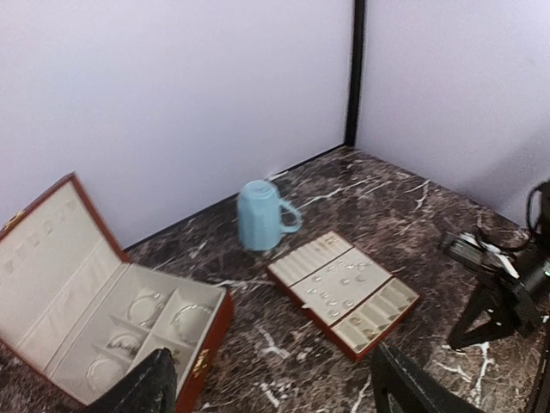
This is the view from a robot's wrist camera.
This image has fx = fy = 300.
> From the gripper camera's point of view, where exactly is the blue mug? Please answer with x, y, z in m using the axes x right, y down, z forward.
(-0.012, -0.006, 0.489)
